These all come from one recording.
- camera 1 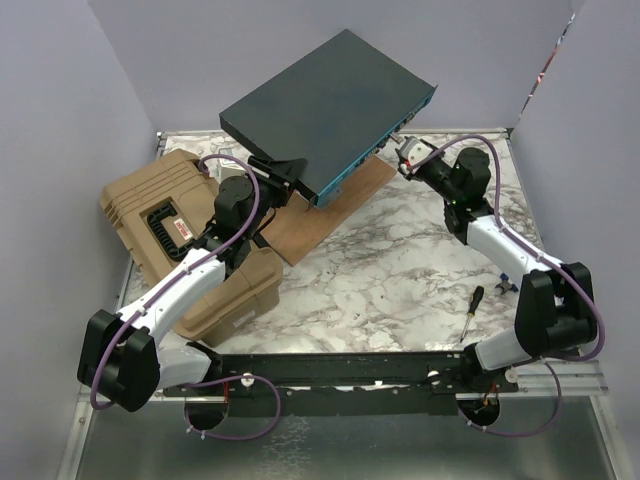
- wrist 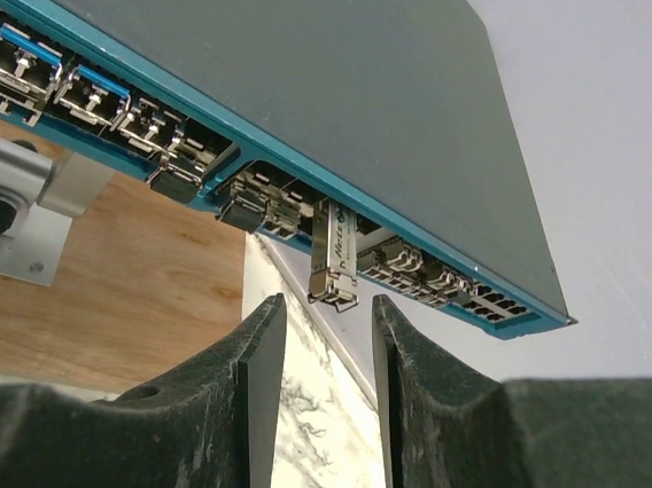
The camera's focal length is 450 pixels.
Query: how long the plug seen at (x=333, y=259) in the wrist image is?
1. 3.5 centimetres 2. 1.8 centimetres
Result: 1
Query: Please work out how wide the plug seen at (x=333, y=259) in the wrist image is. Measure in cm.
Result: 1.5 centimetres.
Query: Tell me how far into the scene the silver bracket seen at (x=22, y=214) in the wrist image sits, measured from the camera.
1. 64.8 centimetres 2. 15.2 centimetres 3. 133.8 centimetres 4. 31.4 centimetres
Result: 4
